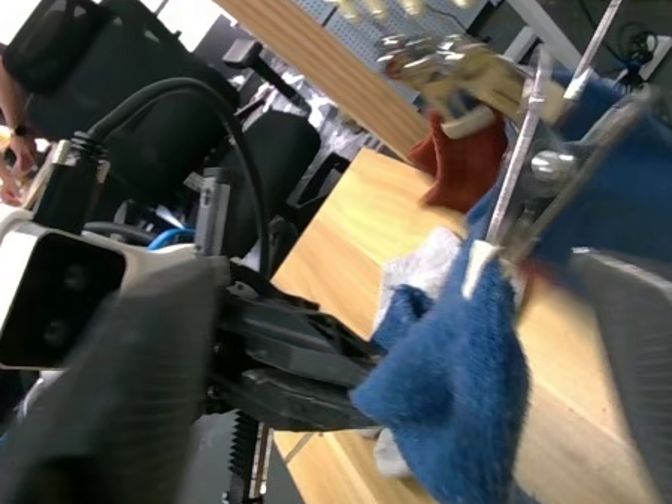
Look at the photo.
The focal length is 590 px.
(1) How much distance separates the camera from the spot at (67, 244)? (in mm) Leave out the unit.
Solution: 174
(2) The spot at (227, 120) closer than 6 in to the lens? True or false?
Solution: False.
